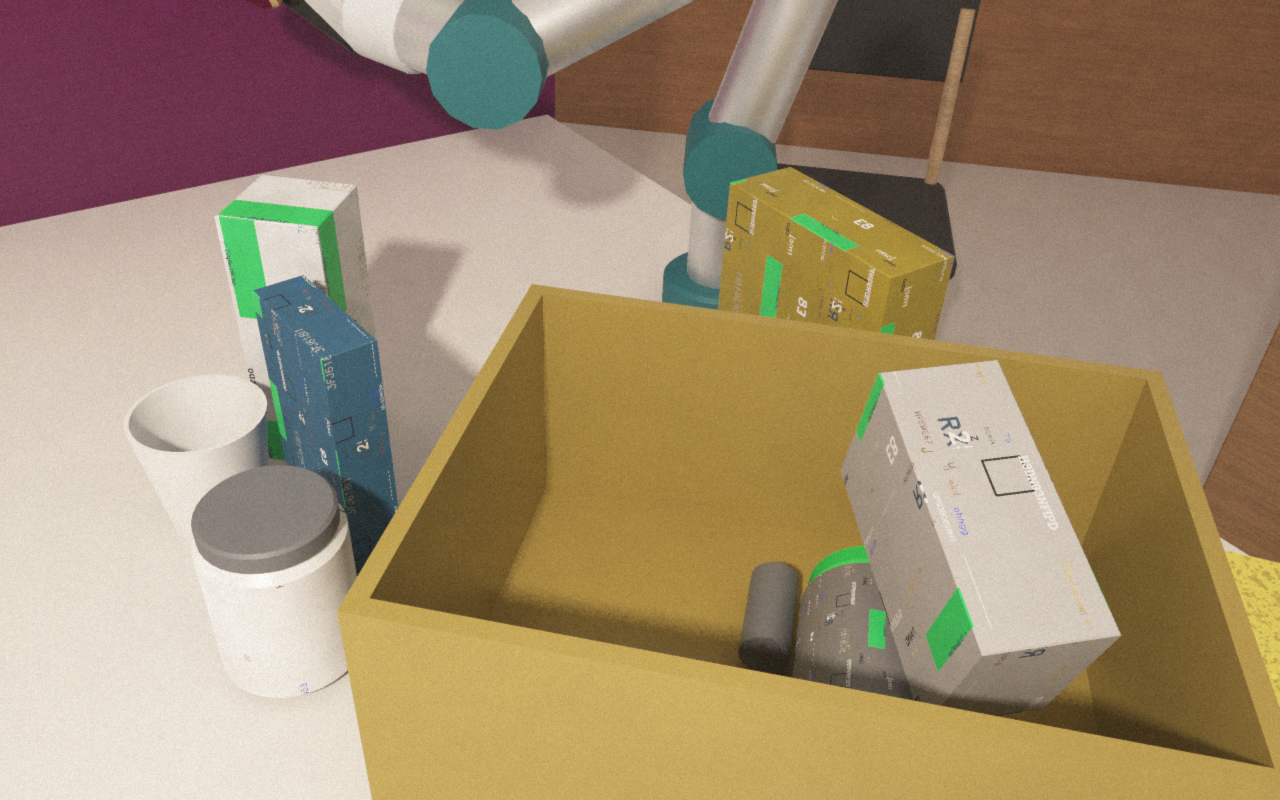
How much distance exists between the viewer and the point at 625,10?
0.759 metres

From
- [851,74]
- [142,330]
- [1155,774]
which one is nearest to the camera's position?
[1155,774]

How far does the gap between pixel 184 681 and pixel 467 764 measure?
23.2 cm

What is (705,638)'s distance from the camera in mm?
676

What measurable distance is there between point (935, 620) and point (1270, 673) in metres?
0.278

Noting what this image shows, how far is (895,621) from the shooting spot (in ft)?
1.828

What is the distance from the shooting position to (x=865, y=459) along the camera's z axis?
1.890 ft

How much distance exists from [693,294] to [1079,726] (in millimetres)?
497

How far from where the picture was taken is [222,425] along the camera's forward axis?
75.5 centimetres

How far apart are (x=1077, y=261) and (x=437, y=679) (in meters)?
2.876

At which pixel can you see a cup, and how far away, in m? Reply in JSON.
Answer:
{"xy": [194, 428], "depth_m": 0.749}

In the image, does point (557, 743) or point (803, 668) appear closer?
point (557, 743)

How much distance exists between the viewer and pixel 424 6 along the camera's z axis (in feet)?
2.503

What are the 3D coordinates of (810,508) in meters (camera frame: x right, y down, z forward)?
(0.121, 0.077, 0.749)

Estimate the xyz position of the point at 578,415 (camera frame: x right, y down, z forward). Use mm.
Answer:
(-43, 11, 744)

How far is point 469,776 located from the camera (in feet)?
1.687

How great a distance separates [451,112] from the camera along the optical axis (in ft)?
2.474

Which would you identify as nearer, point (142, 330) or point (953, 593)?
point (953, 593)
